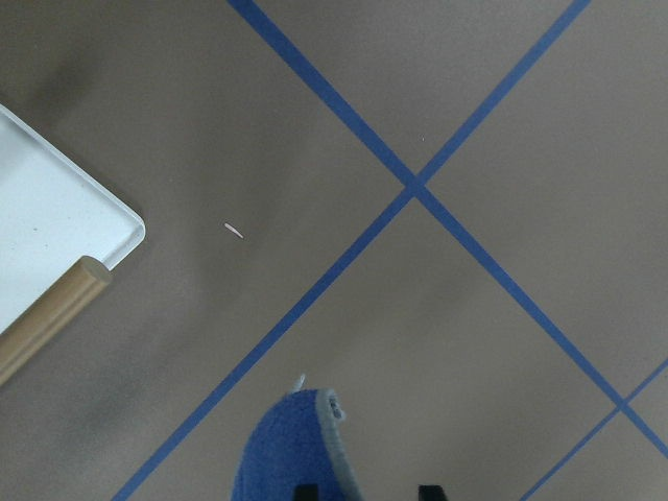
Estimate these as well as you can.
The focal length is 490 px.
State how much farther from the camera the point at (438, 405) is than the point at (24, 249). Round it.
The point at (438, 405) is farther by 16 centimeters.
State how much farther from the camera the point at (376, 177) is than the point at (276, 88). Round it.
The point at (376, 177) is farther by 4 centimeters.
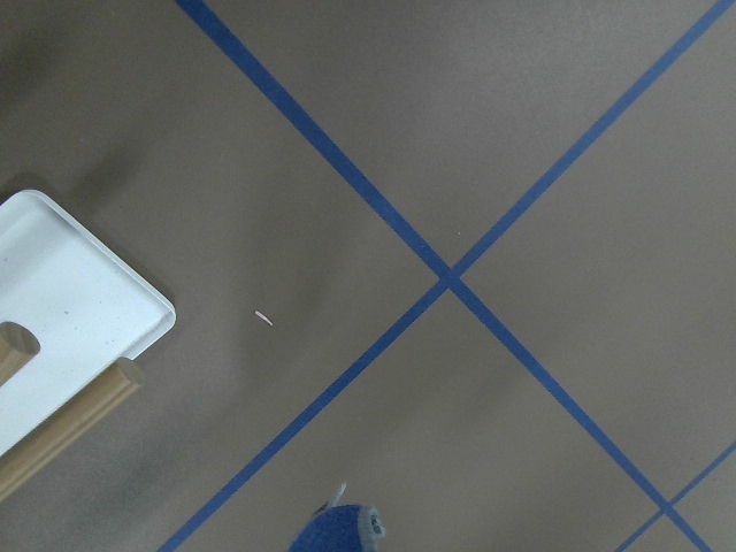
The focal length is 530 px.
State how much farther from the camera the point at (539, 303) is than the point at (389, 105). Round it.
The point at (539, 303) is farther by 9 centimeters.
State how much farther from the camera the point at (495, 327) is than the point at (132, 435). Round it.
The point at (495, 327) is farther by 6 centimeters.
